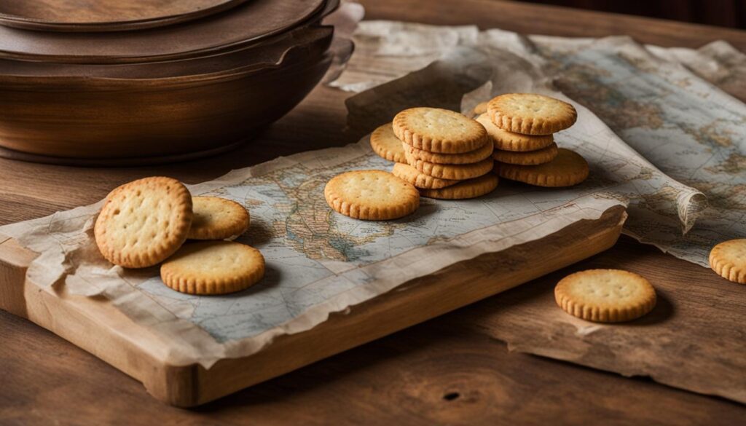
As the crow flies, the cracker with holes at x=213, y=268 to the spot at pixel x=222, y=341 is 5.6cm.
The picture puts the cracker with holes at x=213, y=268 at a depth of 73.5cm.
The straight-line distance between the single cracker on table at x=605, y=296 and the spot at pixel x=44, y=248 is 29.4cm.
